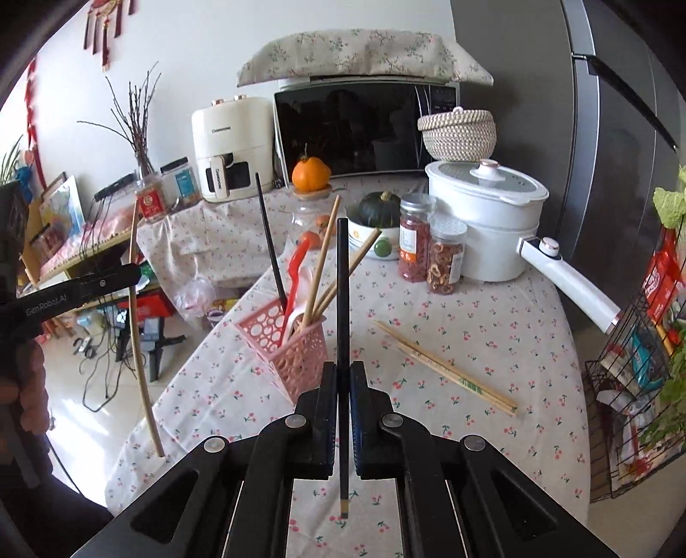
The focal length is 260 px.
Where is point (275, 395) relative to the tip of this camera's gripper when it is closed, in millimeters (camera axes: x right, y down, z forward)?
(-91, 82, 188)

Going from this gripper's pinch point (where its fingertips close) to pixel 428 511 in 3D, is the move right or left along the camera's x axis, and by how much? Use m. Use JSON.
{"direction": "right", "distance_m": 0.017}

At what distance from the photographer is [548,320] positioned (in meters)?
0.351

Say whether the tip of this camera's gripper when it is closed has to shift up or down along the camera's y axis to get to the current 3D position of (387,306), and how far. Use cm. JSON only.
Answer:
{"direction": "up", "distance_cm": 3.1}

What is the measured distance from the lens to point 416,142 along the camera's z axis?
0.565 metres

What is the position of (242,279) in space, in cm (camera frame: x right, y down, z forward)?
(-30.3, -6.9, 74.2)

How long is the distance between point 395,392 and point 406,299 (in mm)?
172

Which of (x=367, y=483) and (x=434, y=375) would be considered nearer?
(x=367, y=483)

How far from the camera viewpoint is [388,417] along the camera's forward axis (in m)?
0.080

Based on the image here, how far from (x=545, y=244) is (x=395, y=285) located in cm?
26.8

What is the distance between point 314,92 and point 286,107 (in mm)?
73

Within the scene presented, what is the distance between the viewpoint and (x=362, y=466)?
65 millimetres

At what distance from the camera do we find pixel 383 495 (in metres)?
0.211

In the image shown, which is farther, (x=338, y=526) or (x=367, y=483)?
(x=367, y=483)

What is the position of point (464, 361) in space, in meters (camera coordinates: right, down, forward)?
(0.162, 0.080, 0.328)

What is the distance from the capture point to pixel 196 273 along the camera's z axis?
28.29 inches

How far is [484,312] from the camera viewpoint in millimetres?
388

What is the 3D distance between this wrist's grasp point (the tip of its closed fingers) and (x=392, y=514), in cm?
18.7

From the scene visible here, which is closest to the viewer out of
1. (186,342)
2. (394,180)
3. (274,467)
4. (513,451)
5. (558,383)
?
(274,467)

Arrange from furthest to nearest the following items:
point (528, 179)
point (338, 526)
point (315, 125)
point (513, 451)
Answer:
point (315, 125) → point (528, 179) → point (513, 451) → point (338, 526)

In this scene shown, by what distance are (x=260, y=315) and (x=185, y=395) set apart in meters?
0.180

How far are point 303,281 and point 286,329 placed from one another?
0.067 meters

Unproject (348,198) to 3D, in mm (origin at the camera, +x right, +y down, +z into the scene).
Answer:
(7, -245, 589)

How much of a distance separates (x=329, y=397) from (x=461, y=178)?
420 mm

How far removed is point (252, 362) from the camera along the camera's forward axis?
361 mm

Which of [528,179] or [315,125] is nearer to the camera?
[528,179]

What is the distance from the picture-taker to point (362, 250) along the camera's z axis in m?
0.231
